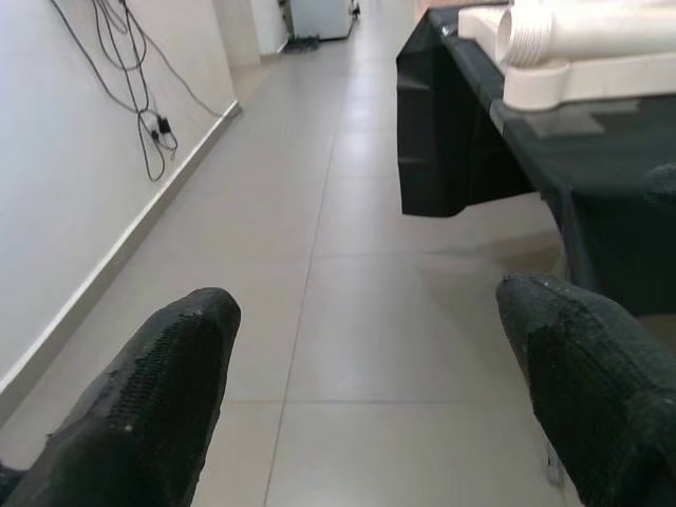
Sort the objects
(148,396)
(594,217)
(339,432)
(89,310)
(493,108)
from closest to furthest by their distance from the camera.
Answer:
(148,396), (594,217), (493,108), (339,432), (89,310)

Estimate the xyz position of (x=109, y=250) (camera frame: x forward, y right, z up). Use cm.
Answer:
(128.1, -71.2, 1.3)

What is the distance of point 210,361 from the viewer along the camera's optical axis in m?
0.083

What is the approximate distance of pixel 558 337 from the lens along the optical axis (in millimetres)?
75

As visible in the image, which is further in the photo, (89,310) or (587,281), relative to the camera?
(89,310)

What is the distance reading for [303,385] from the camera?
91.7 centimetres

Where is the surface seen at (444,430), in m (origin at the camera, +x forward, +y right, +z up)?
(0.827, 0.193, -0.340)

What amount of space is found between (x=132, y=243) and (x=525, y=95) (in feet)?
4.192

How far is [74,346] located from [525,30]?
1151mm

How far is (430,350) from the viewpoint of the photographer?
0.957 m

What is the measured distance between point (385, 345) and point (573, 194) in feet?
2.354

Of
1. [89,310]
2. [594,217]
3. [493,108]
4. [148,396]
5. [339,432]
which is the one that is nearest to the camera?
[148,396]

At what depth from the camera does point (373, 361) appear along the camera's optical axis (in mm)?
948

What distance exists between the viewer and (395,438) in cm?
82.2

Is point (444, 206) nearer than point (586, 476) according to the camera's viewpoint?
No

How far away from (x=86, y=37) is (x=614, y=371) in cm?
153.4

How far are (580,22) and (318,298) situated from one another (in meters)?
0.843

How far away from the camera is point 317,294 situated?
113.5 cm

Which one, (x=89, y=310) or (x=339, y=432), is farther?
(x=89, y=310)

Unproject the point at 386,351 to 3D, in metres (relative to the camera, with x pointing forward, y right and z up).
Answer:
(0.965, 0.093, -0.217)

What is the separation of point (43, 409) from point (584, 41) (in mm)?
1146

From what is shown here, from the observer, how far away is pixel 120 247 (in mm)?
1312

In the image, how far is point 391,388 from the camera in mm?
896
